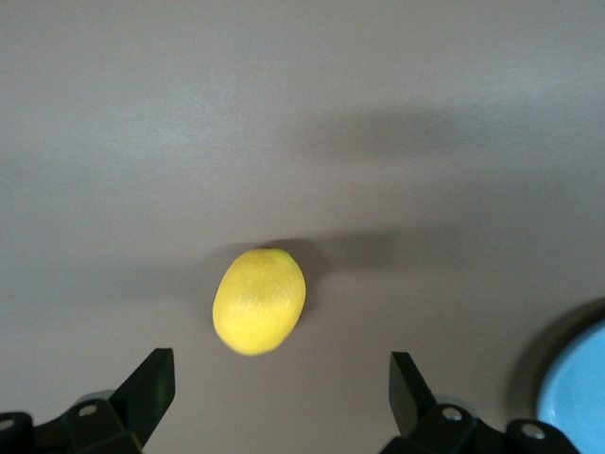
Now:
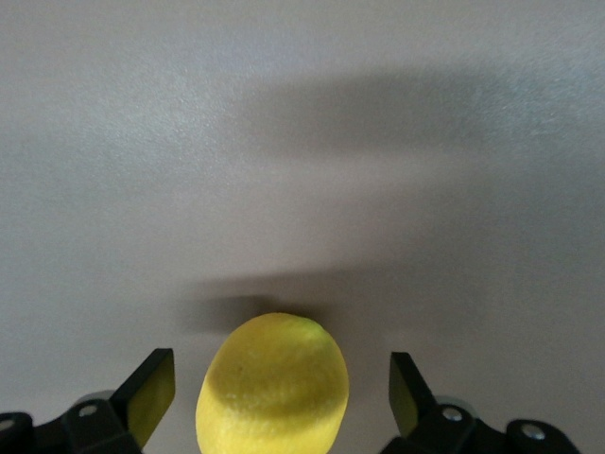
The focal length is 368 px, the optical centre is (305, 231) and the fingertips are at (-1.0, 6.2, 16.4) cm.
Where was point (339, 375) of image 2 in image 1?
[298, 279]
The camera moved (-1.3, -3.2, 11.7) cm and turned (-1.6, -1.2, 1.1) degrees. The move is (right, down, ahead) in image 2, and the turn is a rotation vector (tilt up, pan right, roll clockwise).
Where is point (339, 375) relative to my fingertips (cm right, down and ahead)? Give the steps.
Same point in image 1: (298, 279)
Lens distortion: small
Without the rotation = (298, 279) rotated by (1.6, 1.2, -1.1) degrees = (307, 269)
Shift in y = 269 - 375 = -106 px
Pixels from centre = 269 - 231 = 38 px
Depth = (focal length * move down - pixels from centre * move ahead) / shift = (368 * (-3.2) - 38 * 11.7) / (-106) = (-1177.6 - 444.6) / (-106) = -1622.2 / (-106) = 15.3 cm
Right of the camera = (x - centre x) * depth / focal length = (339 - 305) * 15.3 / 368 = 1.4 cm
Down from the camera = (y - centre y) * depth / focal length = (375 - 231) * 15.3 / 368 = 6.0 cm
Offset = (right, down, depth) - fingertips = (1.4, 6.0, 15.3) - (-1.0, 6.2, 16.4) = (2.4, -0.2, -1.1) cm
Between the fingers? maybe
